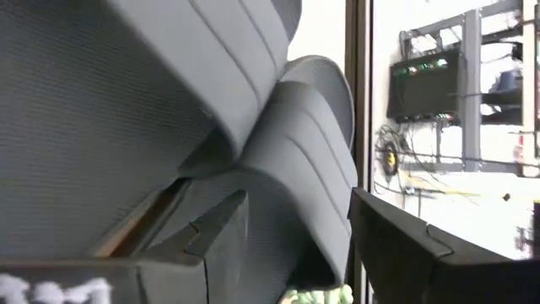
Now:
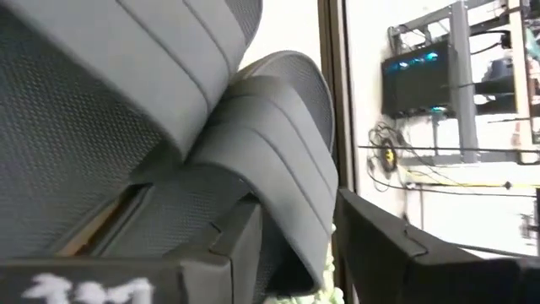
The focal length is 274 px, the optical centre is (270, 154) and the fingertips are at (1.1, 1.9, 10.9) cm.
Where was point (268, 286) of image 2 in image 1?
[289, 280]
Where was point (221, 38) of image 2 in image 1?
[271, 42]
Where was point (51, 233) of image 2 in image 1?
[96, 232]
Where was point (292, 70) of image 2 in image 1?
[319, 76]
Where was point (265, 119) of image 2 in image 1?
[298, 126]
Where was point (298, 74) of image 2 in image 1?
[324, 80]
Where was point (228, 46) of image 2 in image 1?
[276, 49]
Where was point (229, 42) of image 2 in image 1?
[277, 46]
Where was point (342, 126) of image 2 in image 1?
[361, 129]
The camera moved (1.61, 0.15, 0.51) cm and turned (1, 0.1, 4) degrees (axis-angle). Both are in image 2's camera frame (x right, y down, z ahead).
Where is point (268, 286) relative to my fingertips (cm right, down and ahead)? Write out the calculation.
Match in image 1: (289, 280)
Lens distortion: small
Corrected for the turn = (289, 280) rotated by (-1, -0.1, -4) degrees = (298, 284)
Shift in x = 298 - 268 = 30 px
Pixels from centre = 298 - 270 = 28 px
Depth = (focal length × move right - pixels from centre × move ahead) / shift = (274 × 1.61 - 28 × 0.51) / 30 = (441.14 - 14.28) / 30 = 426.86 / 30 = 14.2 cm
Right of the camera = (x - centre x) × depth / focal length = (268 - 270) × 14.2 / 274 = -0.1 cm
Down from the camera = (y - centre y) × depth / focal length = (286 - 154) × 14.2 / 274 = 6.8 cm
Offset = (right, down, depth) - fingertips = (-0.1, 6.8, 14.2) - (1.1, 1.9, 10.9) = (-1.2, 4.9, 3.3) cm
Is that point where the fingertips would close? no
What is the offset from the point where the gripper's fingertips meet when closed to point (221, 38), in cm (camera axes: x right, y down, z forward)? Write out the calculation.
Match in image 1: (271, 42)
Lens distortion: small
Corrected for the turn = (271, 42) rotated by (-1, -0.1, -4) degrees = (263, 48)
Shift in x = 263 - 221 = 42 px
Pixels from centre = 263 - 270 = -7 px
Depth = (focal length × move right - pixels from centre × move ahead) / shift = (274 × 1.61 - (-7) × 0.51) / 42 = (441.14 - (-3.57)) / 42 = 444.71 / 42 = 10.6 cm
Right of the camera = (x - centre x) × depth / focal length = (221 - 270) × 10.6 / 274 = -1.9 cm
Down from the camera = (y - centre y) × depth / focal length = (38 - 154) × 10.6 / 274 = -4.5 cm
Offset = (right, down, depth) - fingertips = (-1.9, -4.5, 10.6) - (1.1, 1.9, 10.9) = (-3.0, -6.4, -0.3) cm
Is that point where the fingertips would close? no
